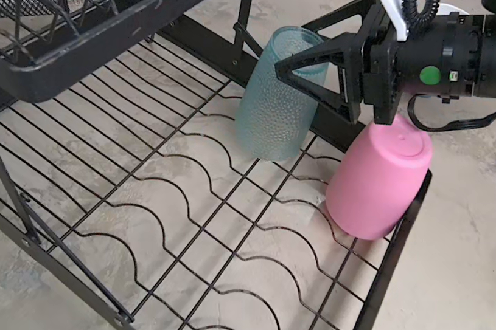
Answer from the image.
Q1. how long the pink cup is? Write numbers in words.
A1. One hundred eighteen millimetres.

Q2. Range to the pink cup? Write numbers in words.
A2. Three hundred fifty-eight millimetres.

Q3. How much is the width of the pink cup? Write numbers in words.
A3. Sixty-nine millimetres.

